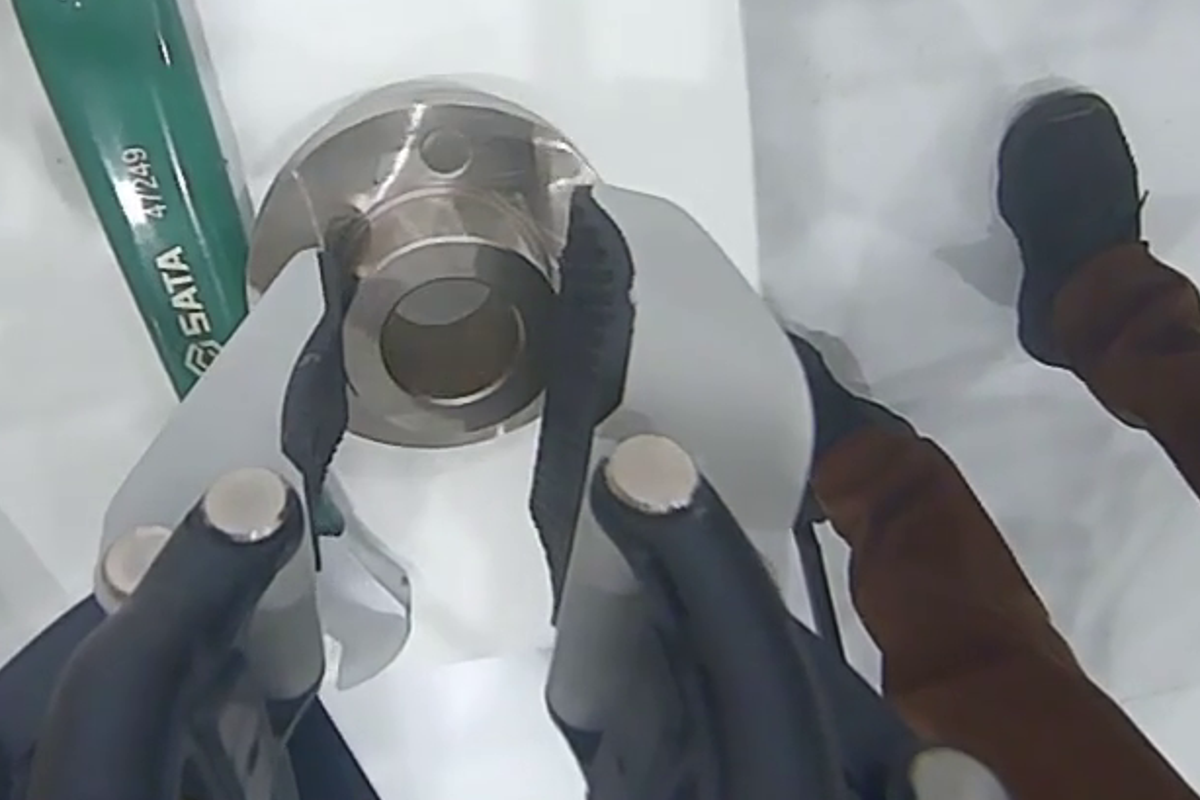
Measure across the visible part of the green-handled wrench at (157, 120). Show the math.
Real size ≈ 2.1 cm
Edges: (71, 153), (210, 100)
Apparent size = √((210 - 71)² + (153 - 100)²) = 149 px
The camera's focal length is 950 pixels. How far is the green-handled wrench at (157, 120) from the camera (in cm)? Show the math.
Distance from the camera = focal length × real size / apparent size = 950 × 2.1 / 149 = 13.4 cm
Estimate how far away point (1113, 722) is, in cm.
54.4
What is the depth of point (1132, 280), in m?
0.773
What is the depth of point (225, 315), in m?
0.148
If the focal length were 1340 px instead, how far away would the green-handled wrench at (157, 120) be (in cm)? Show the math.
Distance from the camera = focal length × real size / apparent size = 1340 × 2.1 / 149 = 18.9 cm
